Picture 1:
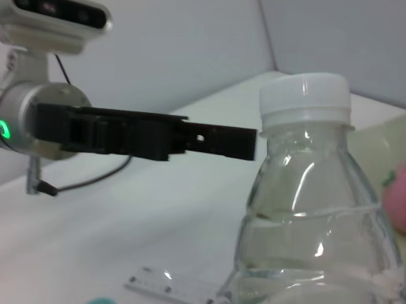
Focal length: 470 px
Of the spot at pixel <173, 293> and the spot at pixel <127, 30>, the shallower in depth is the spot at pixel <173, 293>.
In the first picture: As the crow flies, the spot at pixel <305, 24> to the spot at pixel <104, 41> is 32.1 cm.
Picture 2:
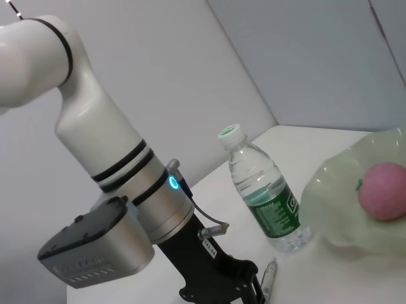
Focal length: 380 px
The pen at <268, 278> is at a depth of 46.4 cm.
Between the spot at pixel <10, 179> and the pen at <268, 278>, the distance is 58.5 cm.
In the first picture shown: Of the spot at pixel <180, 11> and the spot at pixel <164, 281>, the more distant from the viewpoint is the spot at pixel <180, 11>.
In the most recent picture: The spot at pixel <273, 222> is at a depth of 47.9 cm.
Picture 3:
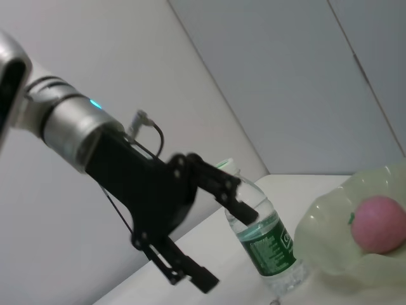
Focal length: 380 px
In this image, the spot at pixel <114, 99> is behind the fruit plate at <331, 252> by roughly 38.4 cm.
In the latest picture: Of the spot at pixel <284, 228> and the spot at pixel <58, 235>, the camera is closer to the spot at pixel <284, 228>.
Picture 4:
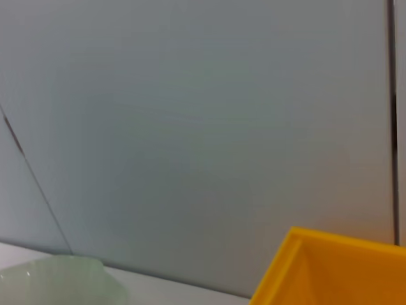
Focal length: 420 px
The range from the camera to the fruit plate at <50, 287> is 47.0 cm.
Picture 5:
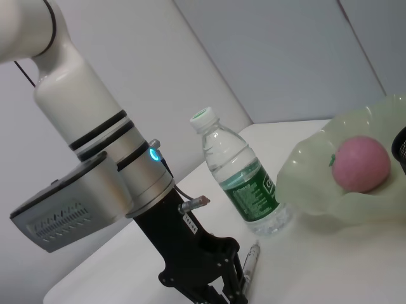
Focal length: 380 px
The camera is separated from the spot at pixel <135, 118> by 86.6 cm.
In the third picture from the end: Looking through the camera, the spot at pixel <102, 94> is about 85.0 cm away.
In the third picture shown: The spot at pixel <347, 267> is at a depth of 45.4 cm.
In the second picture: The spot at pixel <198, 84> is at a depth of 88.1 cm.
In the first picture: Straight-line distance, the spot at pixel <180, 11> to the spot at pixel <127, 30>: 9.4 cm.
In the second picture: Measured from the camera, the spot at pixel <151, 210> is 35.2 cm away.
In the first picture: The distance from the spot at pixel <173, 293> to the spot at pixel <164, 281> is 2.3 cm.
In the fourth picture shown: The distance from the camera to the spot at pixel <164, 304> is 45.8 cm.
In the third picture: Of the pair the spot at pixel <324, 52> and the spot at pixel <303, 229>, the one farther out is the spot at pixel <324, 52>.
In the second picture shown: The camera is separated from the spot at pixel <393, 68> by 53.8 cm.
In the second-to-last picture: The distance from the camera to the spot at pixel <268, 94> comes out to 30.6 cm.
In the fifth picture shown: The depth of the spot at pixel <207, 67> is 90.1 cm.
